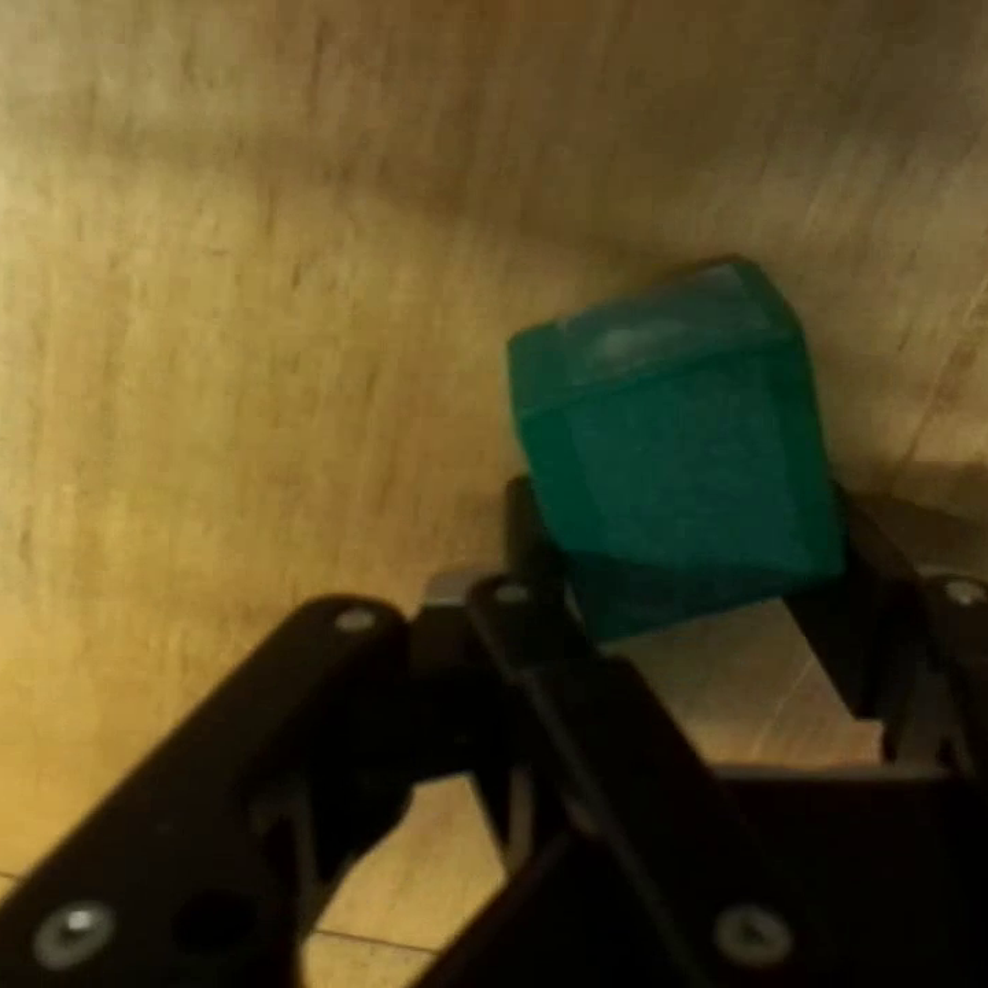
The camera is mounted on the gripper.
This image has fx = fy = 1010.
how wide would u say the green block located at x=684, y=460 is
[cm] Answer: 4.0 centimeters
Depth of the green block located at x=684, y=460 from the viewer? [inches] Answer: 5.5 inches
